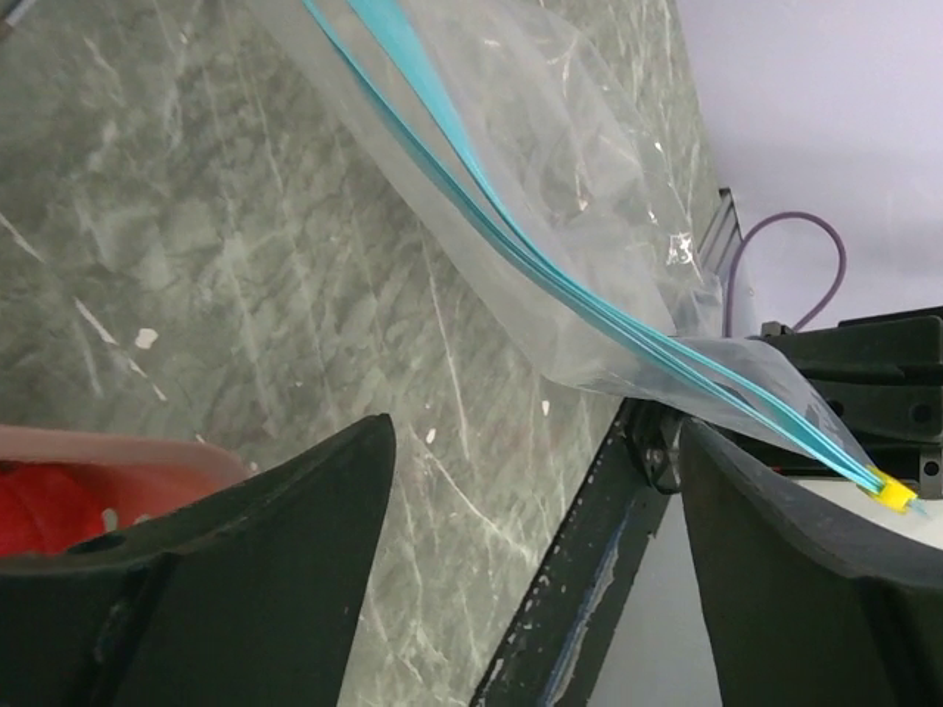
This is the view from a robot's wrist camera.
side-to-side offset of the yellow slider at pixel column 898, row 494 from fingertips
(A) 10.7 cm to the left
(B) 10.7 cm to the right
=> (B) 10.7 cm to the right
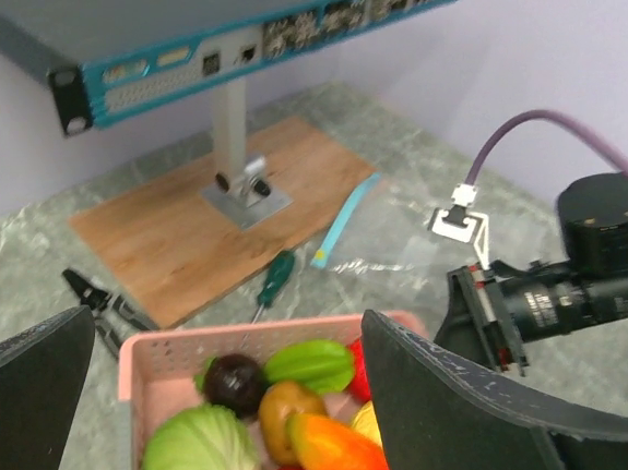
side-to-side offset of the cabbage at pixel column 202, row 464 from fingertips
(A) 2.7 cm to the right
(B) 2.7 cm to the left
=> (B) 2.7 cm to the left
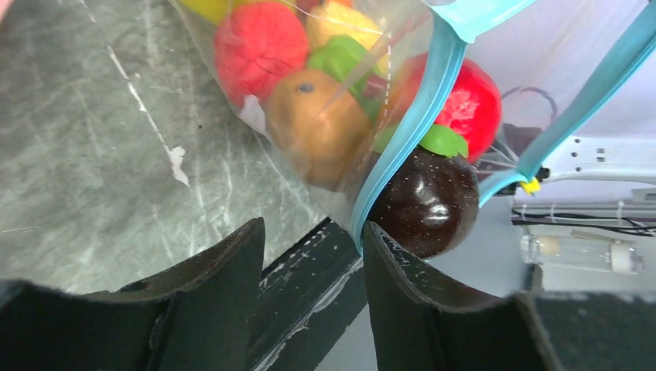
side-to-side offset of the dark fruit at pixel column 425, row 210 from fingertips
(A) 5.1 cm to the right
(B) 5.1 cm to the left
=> (A) 5.1 cm to the right
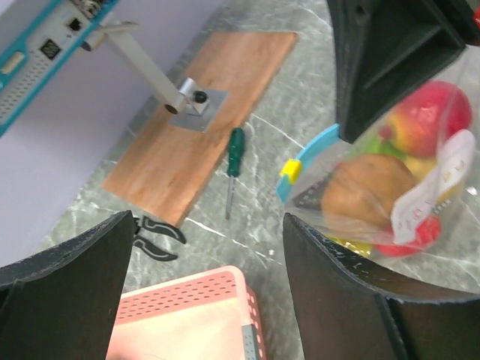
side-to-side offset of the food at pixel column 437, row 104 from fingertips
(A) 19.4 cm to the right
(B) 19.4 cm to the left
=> (A) 19.4 cm to the right
